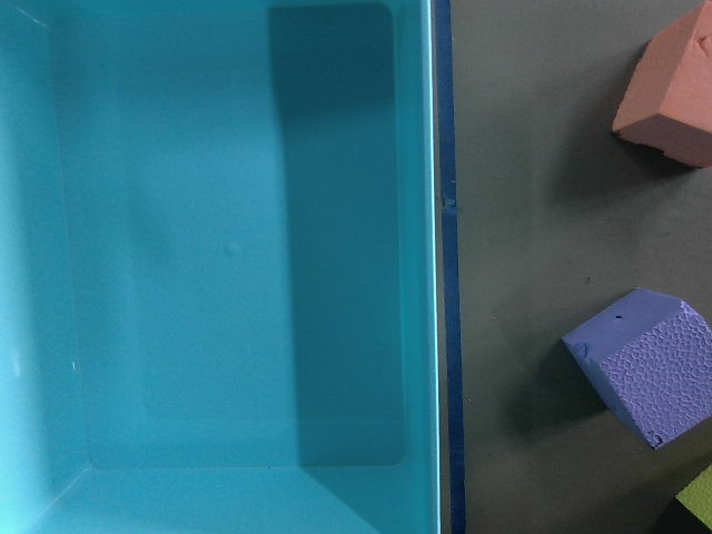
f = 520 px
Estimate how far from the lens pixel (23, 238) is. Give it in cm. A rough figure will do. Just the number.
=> 31
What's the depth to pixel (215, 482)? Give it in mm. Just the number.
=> 345
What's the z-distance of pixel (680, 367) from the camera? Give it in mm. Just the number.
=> 281
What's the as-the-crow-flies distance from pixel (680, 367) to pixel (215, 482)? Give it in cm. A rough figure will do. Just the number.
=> 29
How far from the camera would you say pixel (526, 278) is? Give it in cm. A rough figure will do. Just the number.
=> 34
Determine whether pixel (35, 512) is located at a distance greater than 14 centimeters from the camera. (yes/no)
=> yes
